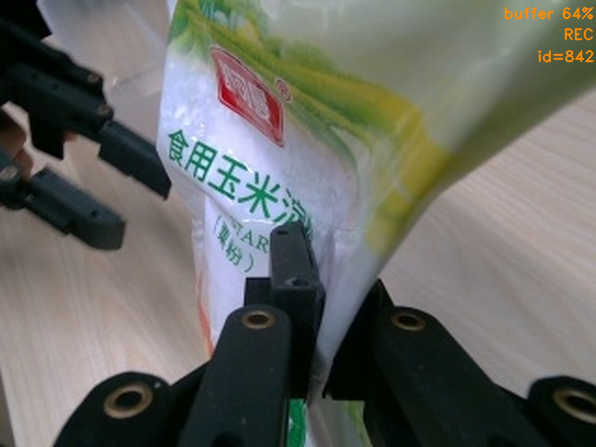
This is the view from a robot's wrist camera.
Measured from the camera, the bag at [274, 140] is 4.2 inches away.
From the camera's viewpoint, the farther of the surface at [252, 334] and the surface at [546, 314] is the surface at [546, 314].
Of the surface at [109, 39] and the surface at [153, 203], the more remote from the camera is the surface at [109, 39].
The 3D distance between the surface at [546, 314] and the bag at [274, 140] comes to 7.0 inches.
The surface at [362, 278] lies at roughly 2.8 inches from the camera.
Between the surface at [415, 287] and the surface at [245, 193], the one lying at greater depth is the surface at [415, 287].
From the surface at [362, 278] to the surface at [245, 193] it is 2.1 inches.
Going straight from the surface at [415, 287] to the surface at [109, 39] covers 13.4 inches.
